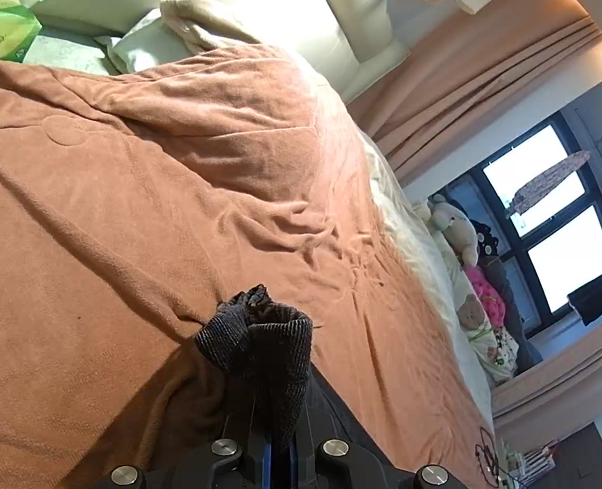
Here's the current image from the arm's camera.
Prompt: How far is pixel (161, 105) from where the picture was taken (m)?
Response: Looks like 0.319 meters.

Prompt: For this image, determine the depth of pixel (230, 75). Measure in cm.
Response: About 36.5 centimeters.

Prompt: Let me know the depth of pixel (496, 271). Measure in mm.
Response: Maybe 1664 millimeters.

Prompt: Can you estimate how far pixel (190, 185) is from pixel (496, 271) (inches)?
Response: Roughly 73.5 inches.

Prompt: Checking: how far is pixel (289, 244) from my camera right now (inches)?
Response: It's about 16.9 inches away.

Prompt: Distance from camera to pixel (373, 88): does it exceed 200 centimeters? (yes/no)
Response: No.

